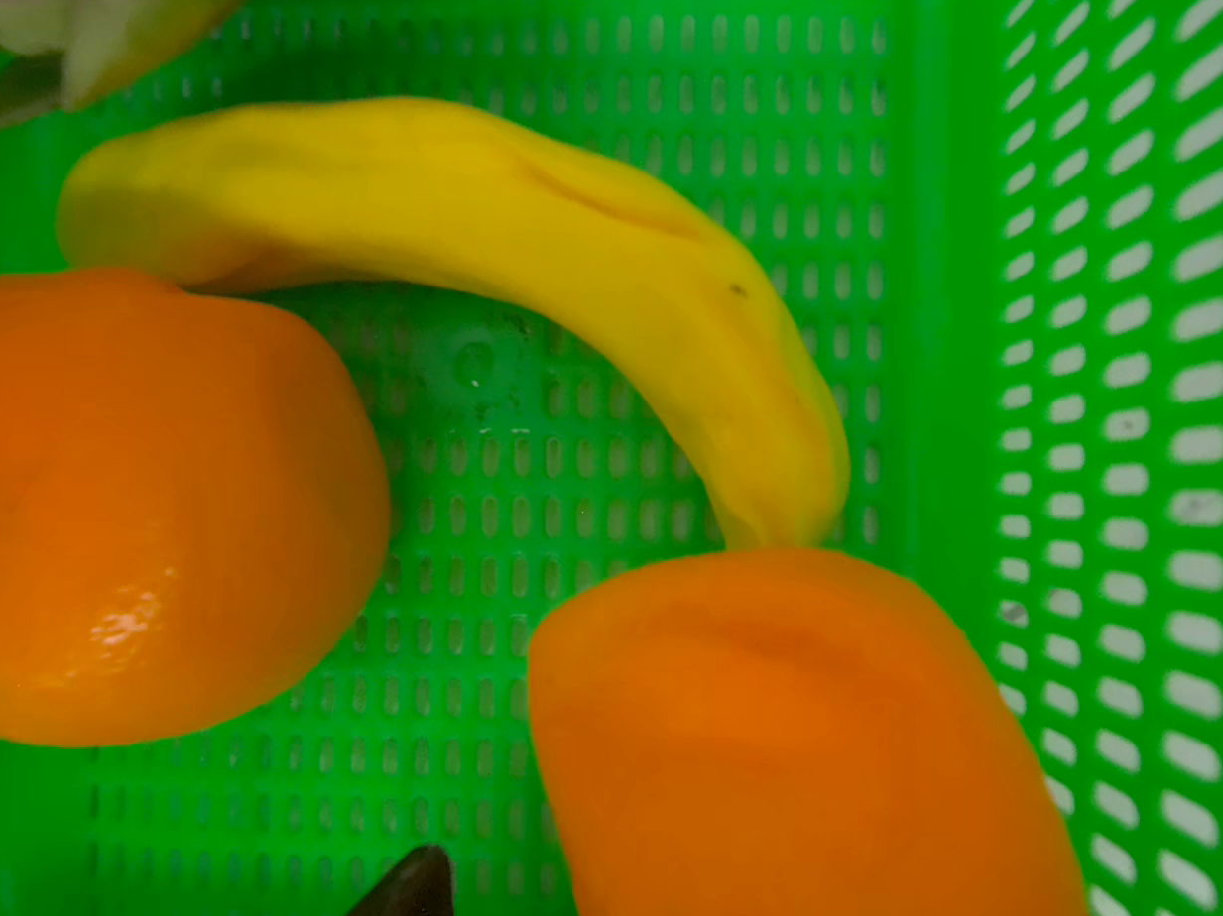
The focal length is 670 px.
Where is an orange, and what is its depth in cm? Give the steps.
Pixel: (92, 502)
Opposite edges: (74, 271), (107, 744)
Size in pixels = √((107 − 74)² + (744 − 271)²) = 474 px
Physical size ≈ 6.4 cm
Distance = focal length × physical size / size in pixels = 670 × 6.4 / 474 = 9.0 cm
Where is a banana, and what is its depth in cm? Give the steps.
Pixel: (245, 200)
Opposite edges: (154, 129), (841, 426)
Size in pixels = √((841 − 154)² + (426 − 129)²) = 748 px
Physical size ≈ 12.1 cm
Distance = focal length × physical size / size in pixels = 670 × 12.1 / 748 = 10.8 cm
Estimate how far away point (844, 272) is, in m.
0.136
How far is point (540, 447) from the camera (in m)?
0.137
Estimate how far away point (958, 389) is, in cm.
13.1
